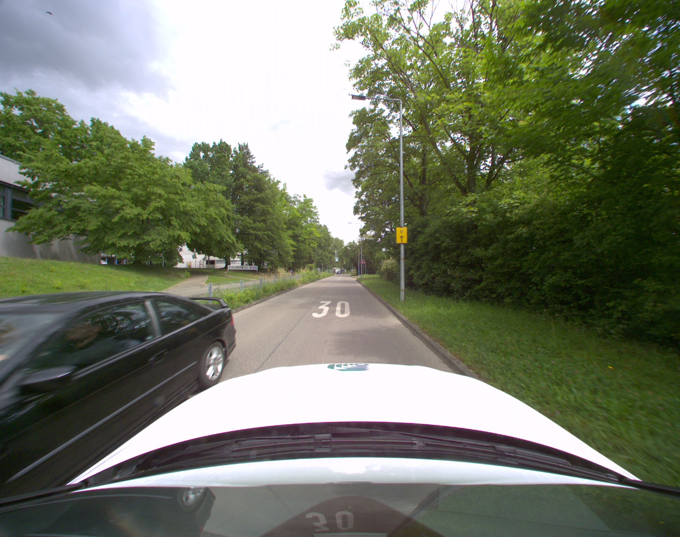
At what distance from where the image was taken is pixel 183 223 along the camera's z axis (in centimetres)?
2094

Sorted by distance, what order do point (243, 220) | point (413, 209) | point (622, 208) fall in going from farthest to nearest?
point (243, 220), point (413, 209), point (622, 208)

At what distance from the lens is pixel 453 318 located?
5.91m

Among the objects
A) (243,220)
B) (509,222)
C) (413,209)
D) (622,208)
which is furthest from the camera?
(243,220)

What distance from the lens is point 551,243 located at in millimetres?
6061

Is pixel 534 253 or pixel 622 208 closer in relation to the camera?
pixel 622 208

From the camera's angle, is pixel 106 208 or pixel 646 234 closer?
pixel 646 234

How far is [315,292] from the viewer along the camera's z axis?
16293mm

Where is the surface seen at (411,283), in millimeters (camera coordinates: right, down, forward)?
(4076, 1024, 15568)

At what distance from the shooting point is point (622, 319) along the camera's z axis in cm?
439

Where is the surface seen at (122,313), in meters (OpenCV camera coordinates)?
(-2.34, 0.48, 2.67)

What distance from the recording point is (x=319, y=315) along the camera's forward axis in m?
8.38

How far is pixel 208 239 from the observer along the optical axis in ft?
87.1

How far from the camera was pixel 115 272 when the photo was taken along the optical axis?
16835 mm

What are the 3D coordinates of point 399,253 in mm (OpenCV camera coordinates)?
(3242, -799, 14921)

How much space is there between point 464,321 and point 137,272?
76.7 ft

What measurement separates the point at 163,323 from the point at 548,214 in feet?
27.0

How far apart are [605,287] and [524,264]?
164 cm

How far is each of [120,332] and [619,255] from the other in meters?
7.27

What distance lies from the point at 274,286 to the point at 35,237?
20814mm

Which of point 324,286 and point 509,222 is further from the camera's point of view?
point 324,286

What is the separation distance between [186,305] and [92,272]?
17.2 m

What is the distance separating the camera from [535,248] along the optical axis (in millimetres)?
6438
